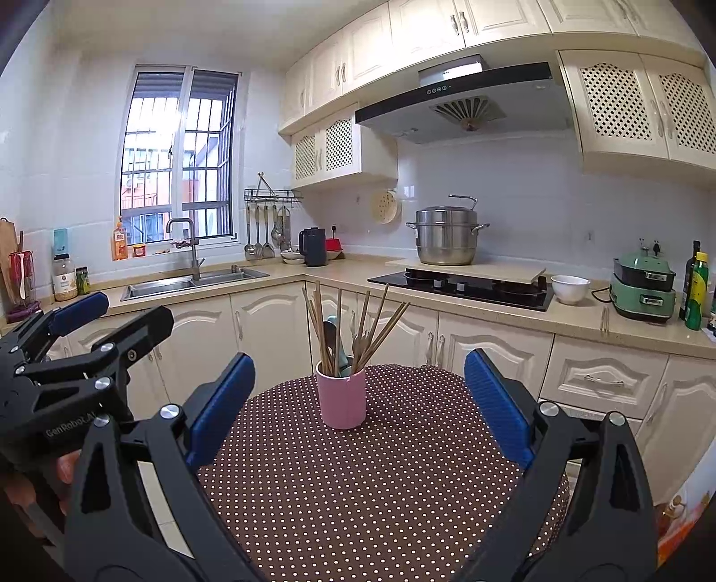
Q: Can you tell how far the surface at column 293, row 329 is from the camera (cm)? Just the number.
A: 145.5
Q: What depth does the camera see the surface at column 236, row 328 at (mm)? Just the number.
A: 1215
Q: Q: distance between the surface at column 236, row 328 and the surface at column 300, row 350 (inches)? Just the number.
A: 16.3
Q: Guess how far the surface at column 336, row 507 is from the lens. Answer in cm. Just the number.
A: 25.5
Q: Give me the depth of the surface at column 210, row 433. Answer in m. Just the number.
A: 0.069
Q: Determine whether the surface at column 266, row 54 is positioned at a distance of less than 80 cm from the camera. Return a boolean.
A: False
